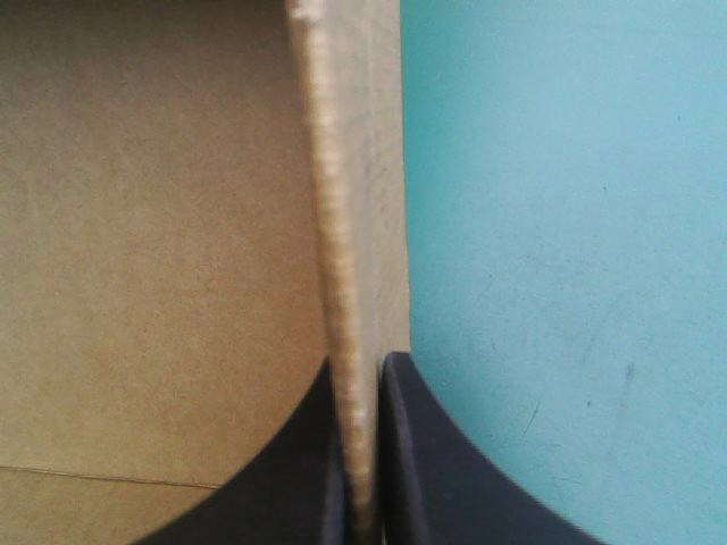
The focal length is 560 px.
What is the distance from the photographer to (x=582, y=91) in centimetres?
48.7

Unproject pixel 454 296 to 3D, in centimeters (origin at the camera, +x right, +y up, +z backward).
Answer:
(7.4, -4.1, -44.7)

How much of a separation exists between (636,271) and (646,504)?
160 mm

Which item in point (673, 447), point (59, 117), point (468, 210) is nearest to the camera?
point (59, 117)

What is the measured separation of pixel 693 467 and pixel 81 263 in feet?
1.268

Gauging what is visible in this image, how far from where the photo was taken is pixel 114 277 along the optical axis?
185 mm

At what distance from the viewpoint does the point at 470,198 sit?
0.475 meters

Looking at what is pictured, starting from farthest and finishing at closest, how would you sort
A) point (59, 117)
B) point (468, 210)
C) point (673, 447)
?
point (468, 210), point (673, 447), point (59, 117)

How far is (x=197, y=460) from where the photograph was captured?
0.197 m

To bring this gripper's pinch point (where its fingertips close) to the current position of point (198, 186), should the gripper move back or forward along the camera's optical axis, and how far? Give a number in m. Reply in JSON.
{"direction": "forward", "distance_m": 0.052}

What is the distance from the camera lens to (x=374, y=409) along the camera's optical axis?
0.315 feet

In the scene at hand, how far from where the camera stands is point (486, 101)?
0.506 meters

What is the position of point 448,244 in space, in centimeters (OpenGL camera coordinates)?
(7.1, 0.1, -46.5)

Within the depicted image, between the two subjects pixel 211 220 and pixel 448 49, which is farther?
pixel 448 49

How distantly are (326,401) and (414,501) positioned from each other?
3.0 centimetres

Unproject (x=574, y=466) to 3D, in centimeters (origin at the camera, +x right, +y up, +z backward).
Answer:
(14.5, -15.0, -38.7)

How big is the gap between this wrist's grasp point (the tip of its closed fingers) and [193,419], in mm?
96

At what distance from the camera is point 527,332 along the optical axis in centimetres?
42.5

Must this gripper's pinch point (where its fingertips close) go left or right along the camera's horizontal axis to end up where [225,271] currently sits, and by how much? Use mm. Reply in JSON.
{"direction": "left", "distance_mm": 45}

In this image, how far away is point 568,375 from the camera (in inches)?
16.07

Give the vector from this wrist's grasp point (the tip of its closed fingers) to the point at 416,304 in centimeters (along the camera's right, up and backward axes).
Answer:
(4.2, -1.5, -33.0)

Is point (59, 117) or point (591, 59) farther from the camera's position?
point (591, 59)

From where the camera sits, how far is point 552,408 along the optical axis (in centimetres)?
40.3

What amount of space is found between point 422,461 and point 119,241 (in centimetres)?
13.9

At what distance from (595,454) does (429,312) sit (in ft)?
0.495

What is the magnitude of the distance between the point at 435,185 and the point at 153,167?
1.112 ft

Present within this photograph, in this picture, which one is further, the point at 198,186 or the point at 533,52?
the point at 533,52
